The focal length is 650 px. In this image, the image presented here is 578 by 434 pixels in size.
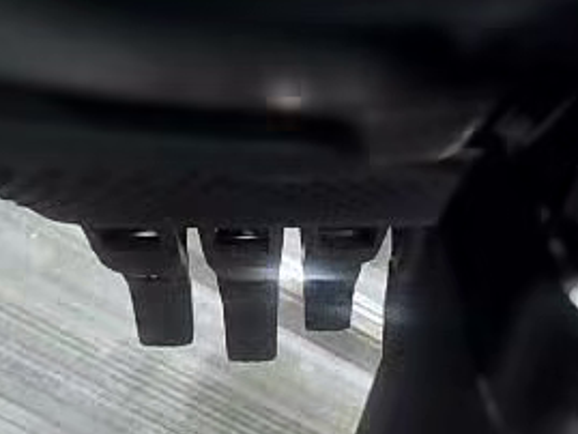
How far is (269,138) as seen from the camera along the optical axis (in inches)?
2.80

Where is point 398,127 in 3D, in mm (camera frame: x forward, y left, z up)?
(69, -12, 9)

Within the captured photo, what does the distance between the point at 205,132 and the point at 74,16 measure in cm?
1.6

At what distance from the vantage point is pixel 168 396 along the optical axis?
0.57 metres

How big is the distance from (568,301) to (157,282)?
0.13 m

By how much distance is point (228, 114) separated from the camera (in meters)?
0.07

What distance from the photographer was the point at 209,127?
0.07m

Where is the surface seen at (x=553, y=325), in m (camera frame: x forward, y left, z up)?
(0.060, -0.025, -0.010)

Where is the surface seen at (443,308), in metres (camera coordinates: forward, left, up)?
(0.072, -0.017, -0.010)

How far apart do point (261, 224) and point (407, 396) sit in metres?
0.04

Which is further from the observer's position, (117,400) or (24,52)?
(117,400)

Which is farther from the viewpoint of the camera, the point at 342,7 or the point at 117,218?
the point at 117,218

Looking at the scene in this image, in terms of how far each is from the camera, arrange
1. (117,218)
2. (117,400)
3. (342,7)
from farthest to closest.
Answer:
1. (117,400)
2. (117,218)
3. (342,7)

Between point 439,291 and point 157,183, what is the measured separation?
1.44 inches

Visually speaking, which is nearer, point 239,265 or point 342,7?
point 342,7

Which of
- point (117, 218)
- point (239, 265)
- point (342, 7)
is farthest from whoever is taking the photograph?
point (239, 265)

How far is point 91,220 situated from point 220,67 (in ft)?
0.15

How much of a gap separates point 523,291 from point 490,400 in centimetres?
1.2

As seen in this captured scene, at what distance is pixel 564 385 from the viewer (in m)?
0.06

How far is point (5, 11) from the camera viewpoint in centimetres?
6.6

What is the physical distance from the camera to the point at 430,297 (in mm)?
74

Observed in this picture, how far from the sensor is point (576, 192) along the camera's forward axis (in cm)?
6.5

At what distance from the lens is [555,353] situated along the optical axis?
0.06m
